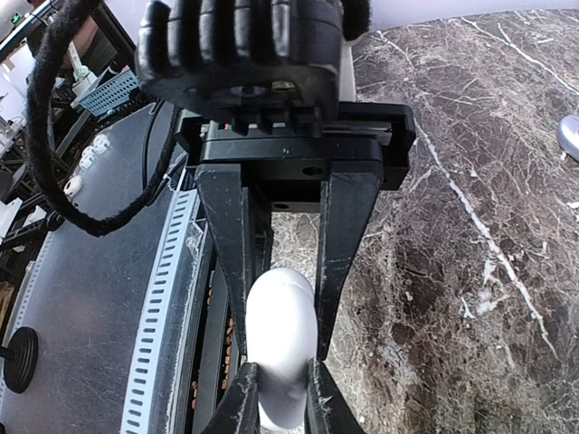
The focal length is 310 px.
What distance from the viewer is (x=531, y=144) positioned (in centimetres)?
23.3

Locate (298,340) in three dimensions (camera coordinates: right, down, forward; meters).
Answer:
(0.005, 0.036, 0.087)

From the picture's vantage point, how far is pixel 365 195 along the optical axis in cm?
10.6

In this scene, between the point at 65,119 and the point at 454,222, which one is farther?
the point at 65,119

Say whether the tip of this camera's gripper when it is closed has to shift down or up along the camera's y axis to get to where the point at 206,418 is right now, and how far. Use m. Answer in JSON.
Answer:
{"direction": "down", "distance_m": 0.112}

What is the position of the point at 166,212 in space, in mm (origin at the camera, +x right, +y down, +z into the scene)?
(-146, -6, 379)

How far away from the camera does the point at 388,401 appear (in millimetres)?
176

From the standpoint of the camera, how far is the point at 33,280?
0.446 meters

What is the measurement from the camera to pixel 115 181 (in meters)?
0.497

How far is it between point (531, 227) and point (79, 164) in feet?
2.649

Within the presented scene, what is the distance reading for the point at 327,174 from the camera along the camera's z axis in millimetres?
118

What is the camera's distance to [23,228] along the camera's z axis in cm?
55.2

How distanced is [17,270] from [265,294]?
739 millimetres

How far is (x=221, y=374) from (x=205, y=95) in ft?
0.790

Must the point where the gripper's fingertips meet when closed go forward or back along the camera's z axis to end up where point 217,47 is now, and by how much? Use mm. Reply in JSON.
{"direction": "back", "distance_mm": 56}

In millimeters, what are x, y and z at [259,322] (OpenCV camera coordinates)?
(-7, 32, 91)

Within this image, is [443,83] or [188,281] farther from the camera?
[443,83]

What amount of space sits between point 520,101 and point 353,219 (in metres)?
0.324

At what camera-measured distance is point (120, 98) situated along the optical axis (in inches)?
28.46

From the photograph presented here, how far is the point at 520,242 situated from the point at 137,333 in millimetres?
368

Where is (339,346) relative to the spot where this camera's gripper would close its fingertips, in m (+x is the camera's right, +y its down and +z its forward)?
(0.043, 0.043, 0.119)

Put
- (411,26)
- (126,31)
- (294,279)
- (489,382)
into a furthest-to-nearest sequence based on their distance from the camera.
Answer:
1. (126,31)
2. (411,26)
3. (489,382)
4. (294,279)

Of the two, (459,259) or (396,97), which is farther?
(396,97)

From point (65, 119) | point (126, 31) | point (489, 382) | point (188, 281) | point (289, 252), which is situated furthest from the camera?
point (65, 119)

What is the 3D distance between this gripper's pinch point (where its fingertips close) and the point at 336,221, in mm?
56

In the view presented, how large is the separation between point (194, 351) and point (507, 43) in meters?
0.569

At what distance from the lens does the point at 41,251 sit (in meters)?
0.492
